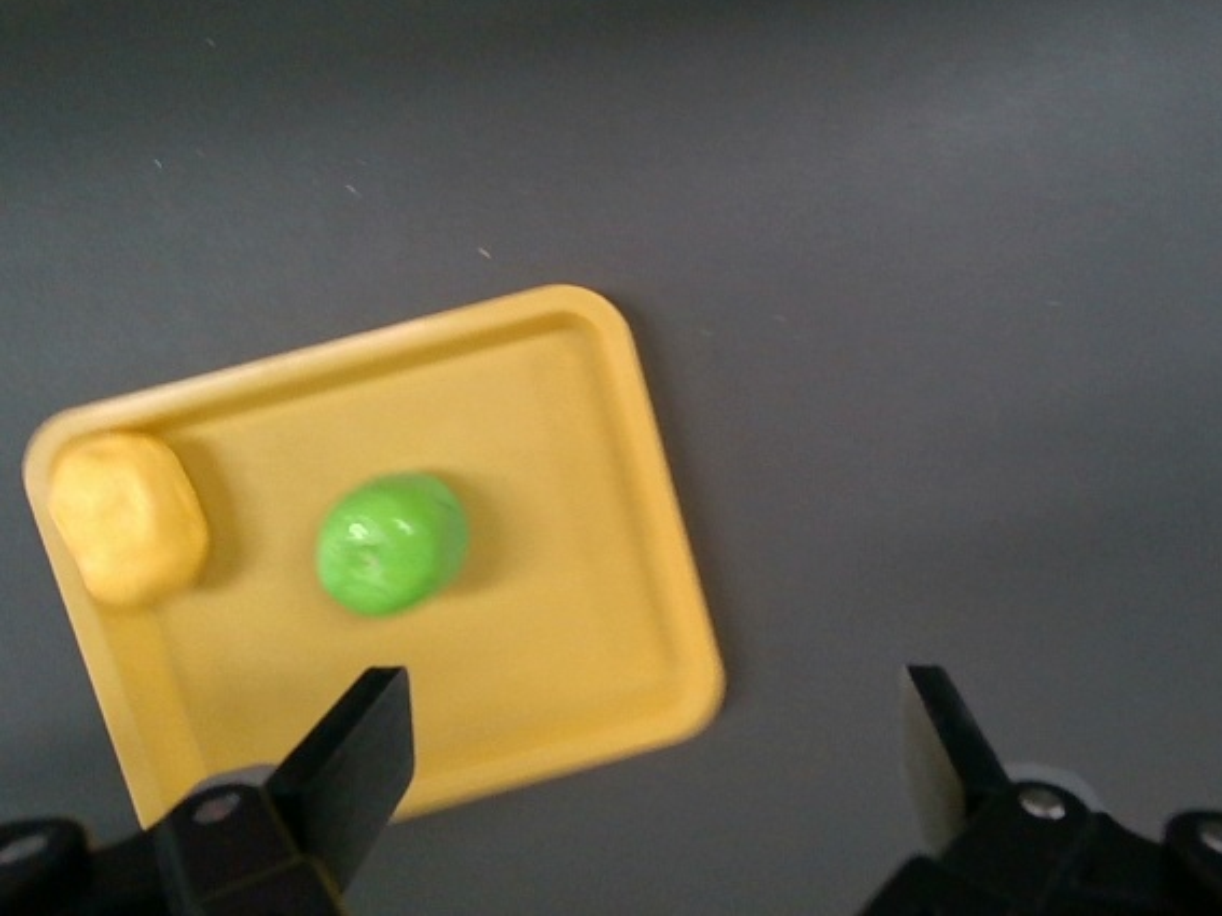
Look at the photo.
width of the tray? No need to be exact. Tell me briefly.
Best guess: 337 millimetres.
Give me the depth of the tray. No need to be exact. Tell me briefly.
Approximately 494 millimetres.
